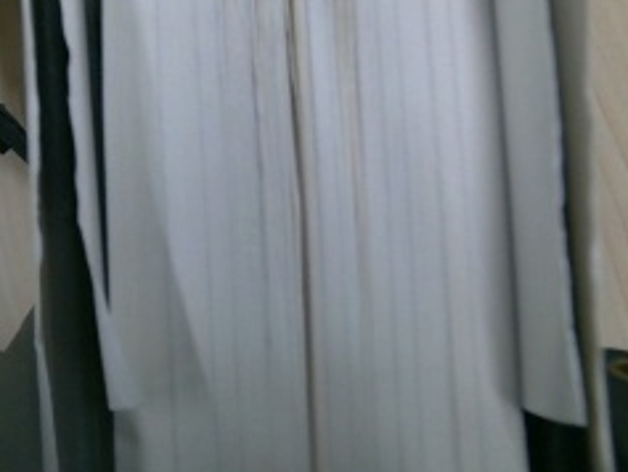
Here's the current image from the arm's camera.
distance from camera to the book near (321, 184): 0.068 m
which farther pixel (231, 428) or pixel (6, 86): pixel (6, 86)
sensor-to-pixel (242, 285) distance: 0.066 m
distance from camera to pixel (202, 330): 0.066 m
